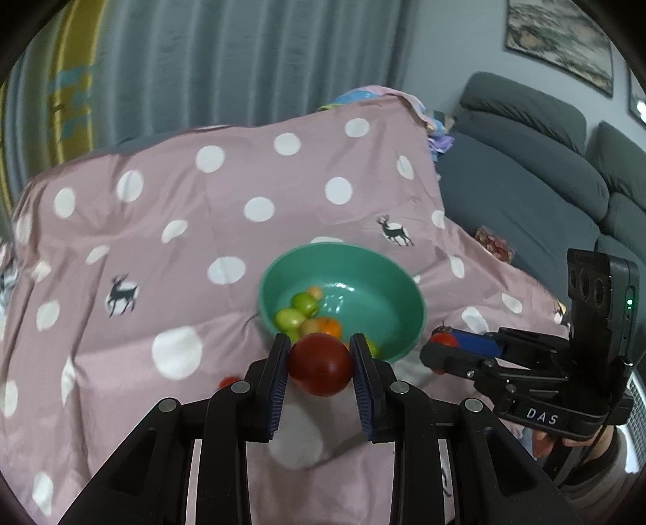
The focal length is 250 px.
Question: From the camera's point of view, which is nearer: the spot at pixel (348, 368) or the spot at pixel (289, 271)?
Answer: The spot at pixel (348, 368).

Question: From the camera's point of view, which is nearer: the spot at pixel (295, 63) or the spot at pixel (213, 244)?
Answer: The spot at pixel (213, 244).

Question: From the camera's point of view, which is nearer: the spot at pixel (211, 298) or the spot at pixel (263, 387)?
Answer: The spot at pixel (263, 387).

